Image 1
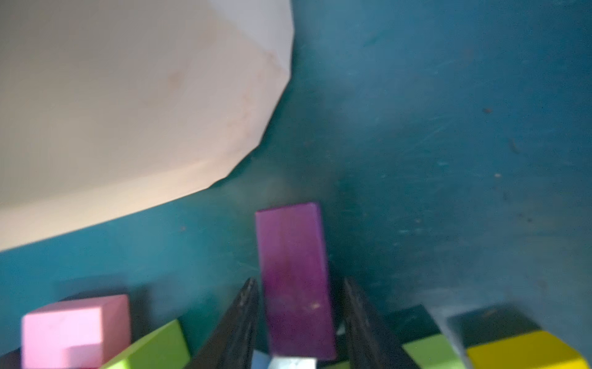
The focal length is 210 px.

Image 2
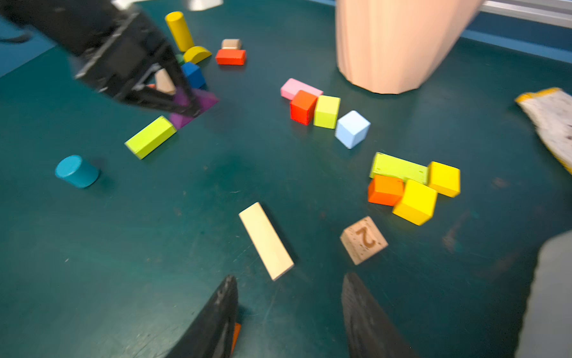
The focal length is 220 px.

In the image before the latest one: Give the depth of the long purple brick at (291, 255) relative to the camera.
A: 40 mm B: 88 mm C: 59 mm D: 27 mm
B
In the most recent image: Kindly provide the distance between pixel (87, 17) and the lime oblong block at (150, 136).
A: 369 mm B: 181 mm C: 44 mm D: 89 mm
B
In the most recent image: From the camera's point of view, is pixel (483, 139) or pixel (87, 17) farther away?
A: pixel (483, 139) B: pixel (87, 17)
A
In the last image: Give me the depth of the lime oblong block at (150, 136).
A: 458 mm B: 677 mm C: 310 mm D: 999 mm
C
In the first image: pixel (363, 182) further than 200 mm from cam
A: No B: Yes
A
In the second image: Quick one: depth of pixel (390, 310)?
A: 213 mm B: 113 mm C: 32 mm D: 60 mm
A
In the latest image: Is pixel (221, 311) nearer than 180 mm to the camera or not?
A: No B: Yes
B
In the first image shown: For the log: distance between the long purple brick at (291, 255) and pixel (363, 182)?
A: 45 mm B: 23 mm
A
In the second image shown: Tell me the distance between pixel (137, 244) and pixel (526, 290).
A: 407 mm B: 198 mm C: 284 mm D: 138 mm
A
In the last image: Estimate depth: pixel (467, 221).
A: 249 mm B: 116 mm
A
